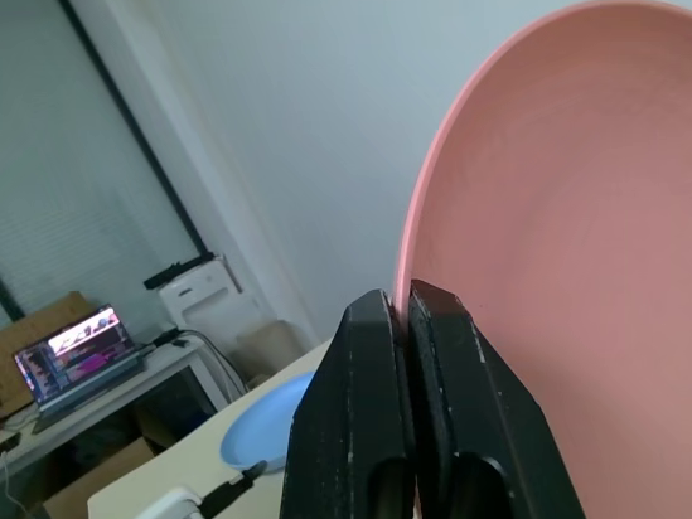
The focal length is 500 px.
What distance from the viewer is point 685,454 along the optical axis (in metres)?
0.13

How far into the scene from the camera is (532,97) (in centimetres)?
12.6

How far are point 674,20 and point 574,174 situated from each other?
0.05 meters

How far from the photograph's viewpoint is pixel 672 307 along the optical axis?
13.8 centimetres

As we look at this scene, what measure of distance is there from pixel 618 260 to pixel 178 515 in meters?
0.22

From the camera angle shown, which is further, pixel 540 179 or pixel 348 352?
pixel 540 179

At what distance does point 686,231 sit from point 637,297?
3.0 cm

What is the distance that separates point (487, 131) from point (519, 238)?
2.9cm

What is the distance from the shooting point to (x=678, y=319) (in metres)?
0.14

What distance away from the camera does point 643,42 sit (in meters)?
0.14

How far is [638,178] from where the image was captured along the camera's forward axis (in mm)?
144

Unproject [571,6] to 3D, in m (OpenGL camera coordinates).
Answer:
(0.054, 0.060, -0.119)

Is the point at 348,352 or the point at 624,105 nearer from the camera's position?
the point at 348,352

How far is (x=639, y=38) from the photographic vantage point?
0.445 feet

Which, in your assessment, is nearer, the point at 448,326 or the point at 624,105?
the point at 448,326

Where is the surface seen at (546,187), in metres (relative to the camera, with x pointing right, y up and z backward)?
(0.053, 0.019, -0.132)

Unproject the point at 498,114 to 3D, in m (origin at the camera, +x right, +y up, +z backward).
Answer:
(0.037, 0.035, -0.120)

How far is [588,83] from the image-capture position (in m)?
0.14

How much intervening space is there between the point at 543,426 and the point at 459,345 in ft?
0.05

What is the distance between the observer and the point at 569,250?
0.13 metres

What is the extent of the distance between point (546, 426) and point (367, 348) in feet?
0.09
